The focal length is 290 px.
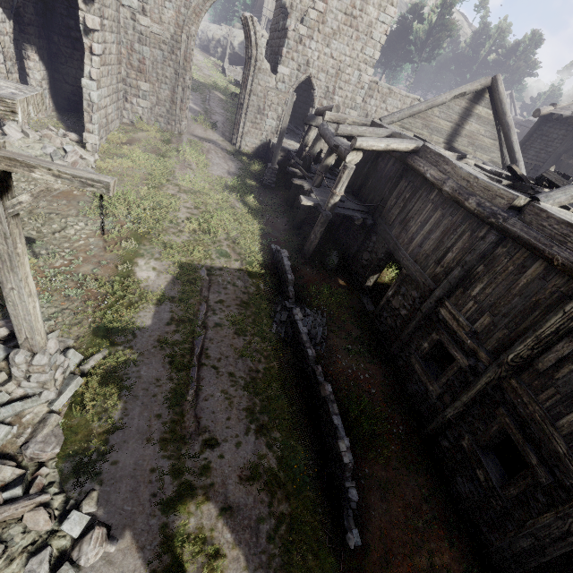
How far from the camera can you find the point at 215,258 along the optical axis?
10531mm

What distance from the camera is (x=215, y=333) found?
26.5 feet

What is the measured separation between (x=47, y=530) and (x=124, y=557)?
121 centimetres

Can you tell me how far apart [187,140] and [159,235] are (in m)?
10.3

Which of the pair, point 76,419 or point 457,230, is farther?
point 457,230

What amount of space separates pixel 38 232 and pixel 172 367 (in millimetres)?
6489

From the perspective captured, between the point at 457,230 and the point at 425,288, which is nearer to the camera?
the point at 457,230

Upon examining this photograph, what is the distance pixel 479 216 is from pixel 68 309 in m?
10.9

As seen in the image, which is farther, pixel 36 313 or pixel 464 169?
pixel 464 169

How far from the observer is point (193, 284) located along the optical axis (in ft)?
30.3

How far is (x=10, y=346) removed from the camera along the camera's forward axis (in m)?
5.89

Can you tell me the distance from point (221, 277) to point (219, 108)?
21.7 meters

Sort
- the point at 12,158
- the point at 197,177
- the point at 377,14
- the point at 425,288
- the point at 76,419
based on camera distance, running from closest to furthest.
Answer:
the point at 12,158 → the point at 76,419 → the point at 425,288 → the point at 197,177 → the point at 377,14

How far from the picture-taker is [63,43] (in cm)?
1454

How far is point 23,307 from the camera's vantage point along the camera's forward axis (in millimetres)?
4566

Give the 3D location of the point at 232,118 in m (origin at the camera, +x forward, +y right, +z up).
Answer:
(24.31, -4.60, 14.25)

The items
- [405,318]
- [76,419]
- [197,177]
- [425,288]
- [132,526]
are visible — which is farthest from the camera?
[197,177]

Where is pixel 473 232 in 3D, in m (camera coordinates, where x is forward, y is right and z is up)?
(7.64, 4.98, 1.44)

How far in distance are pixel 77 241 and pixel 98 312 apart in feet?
10.4

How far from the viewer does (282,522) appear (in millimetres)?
5363

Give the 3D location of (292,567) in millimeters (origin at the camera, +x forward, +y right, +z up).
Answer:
(4949, 101, -4849)

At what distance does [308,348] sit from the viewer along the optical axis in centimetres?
802

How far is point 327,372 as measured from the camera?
8.45 m
